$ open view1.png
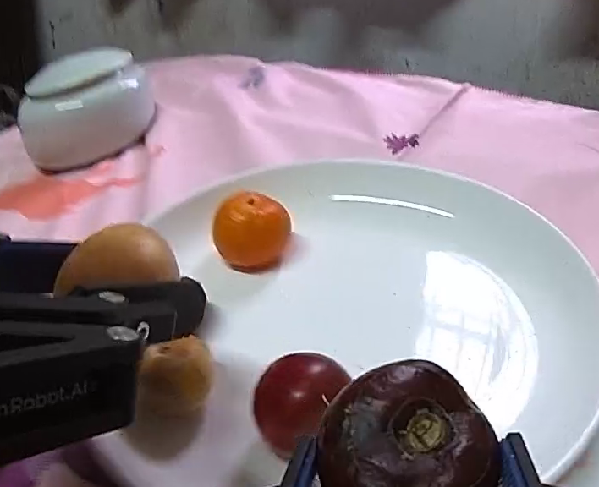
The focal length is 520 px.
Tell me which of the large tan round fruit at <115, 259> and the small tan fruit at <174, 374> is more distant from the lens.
small tan fruit
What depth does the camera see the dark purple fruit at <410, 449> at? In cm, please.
9.9
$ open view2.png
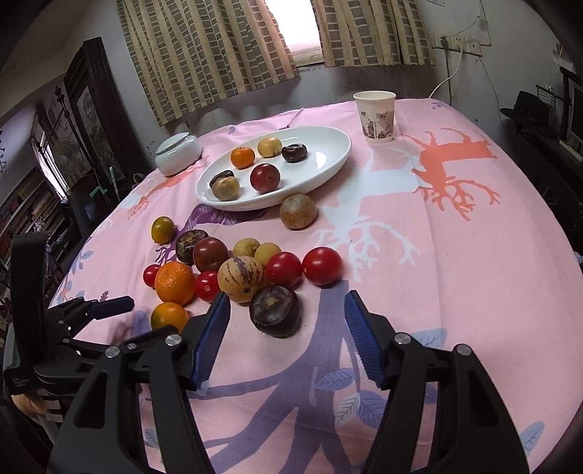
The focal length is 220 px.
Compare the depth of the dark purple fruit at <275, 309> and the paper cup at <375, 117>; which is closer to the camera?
dark purple fruit
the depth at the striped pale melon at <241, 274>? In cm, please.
17.2
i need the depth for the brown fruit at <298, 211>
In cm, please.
23.3
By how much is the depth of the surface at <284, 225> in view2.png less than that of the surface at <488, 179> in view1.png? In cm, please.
9.8
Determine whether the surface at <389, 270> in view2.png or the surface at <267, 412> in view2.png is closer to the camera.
surface at <267, 412> in view2.png
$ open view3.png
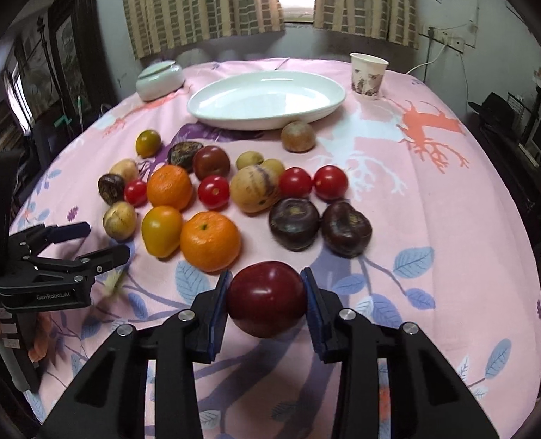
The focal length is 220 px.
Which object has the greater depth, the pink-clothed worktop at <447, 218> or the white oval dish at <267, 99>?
white oval dish
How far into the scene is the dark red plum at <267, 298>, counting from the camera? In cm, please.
9.0
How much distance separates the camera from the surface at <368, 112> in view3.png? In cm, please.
29.4
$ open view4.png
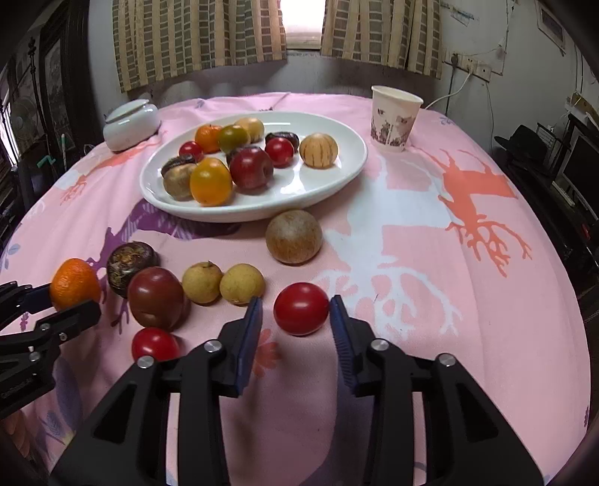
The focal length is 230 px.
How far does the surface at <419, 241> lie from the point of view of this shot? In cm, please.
16.9
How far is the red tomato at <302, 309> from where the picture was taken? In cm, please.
11.6
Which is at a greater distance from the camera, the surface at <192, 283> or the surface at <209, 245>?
surface at <209, 245>
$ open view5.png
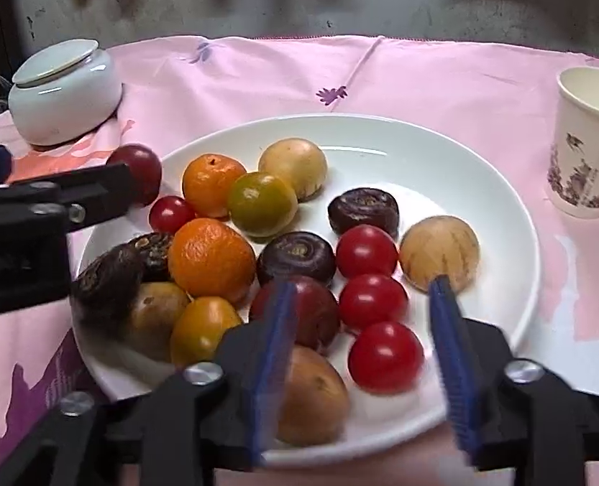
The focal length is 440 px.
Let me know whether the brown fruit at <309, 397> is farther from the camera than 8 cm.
yep
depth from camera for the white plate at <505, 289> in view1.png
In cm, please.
25.9
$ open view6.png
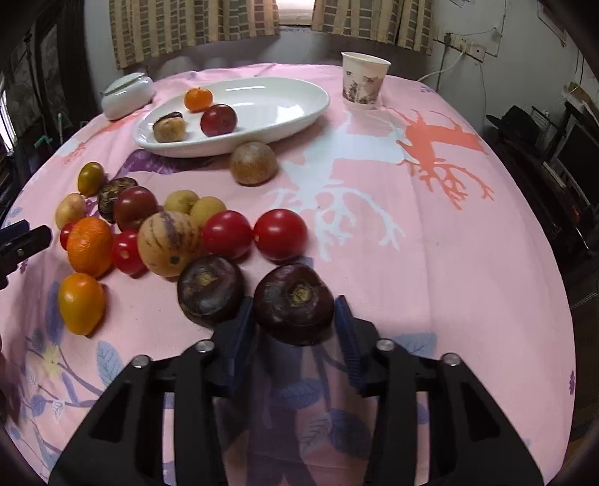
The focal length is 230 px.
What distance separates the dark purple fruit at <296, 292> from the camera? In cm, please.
11.1
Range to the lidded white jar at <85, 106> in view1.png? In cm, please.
42.3
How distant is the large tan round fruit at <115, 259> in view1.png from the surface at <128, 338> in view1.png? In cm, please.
6.9
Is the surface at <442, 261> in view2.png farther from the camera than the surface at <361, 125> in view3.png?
nope
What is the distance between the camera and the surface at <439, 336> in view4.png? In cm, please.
11.8
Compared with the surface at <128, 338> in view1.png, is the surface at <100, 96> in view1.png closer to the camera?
nope
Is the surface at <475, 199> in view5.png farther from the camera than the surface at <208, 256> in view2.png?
yep
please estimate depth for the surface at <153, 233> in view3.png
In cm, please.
15.1
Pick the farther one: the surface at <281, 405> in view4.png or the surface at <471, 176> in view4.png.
surface at <471, 176> in view4.png
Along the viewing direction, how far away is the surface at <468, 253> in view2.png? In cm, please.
15.0
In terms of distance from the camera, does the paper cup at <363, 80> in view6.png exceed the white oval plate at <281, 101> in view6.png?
nope
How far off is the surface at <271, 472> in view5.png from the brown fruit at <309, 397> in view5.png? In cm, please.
4.8
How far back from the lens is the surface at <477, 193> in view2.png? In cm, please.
18.3
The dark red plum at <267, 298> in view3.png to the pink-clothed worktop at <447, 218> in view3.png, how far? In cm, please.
19.3
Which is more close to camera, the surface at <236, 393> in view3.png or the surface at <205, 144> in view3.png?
surface at <236, 393> in view3.png
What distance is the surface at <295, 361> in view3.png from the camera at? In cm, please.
11.4
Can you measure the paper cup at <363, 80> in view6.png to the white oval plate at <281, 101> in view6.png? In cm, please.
12.4
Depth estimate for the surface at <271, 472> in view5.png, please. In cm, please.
17.3
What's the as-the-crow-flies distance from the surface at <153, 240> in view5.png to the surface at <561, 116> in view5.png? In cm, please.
25.3
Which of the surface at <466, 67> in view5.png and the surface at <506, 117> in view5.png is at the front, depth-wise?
surface at <506, 117> in view5.png
